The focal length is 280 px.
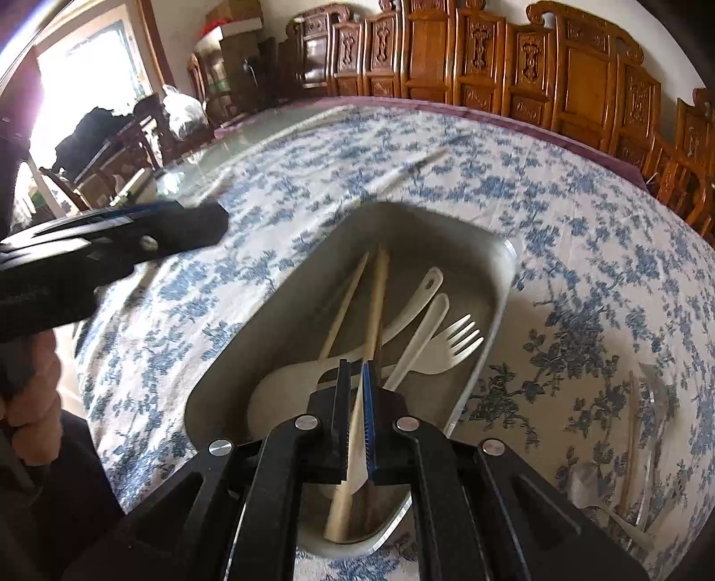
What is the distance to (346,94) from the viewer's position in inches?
46.74

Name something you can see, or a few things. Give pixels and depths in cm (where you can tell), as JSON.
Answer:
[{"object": "loose chopstick", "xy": [346, 303], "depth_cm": 20.2}, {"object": "white spoon", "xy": [425, 330], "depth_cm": 17.7}, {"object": "white fork", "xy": [451, 344], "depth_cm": 16.6}, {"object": "metal tray", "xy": [285, 322], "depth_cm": 17.3}, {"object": "clear plastic wrapper", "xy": [657, 398]}, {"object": "pale rice paddle", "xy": [281, 393], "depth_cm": 15.3}]

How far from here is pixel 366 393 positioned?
9.8cm

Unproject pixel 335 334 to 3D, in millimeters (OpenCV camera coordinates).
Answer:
(-14, 23, 187)

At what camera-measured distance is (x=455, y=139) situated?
390mm

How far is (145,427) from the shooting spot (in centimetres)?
16.5

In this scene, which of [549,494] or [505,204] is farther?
[505,204]

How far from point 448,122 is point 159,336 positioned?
0.605 m

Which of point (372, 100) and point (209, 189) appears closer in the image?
point (209, 189)

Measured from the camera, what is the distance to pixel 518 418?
141 millimetres

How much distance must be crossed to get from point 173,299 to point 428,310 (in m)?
0.255

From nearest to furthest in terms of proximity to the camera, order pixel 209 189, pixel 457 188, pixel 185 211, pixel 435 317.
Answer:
pixel 185 211, pixel 435 317, pixel 457 188, pixel 209 189

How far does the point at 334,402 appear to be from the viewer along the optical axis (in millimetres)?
92

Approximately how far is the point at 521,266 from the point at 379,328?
143 millimetres

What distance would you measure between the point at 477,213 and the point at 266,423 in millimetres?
271

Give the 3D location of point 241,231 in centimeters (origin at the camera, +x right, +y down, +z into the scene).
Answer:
(-13.6, -8.4, 30.1)

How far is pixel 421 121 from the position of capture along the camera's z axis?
466 mm

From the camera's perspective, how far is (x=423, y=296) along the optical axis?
0.629ft
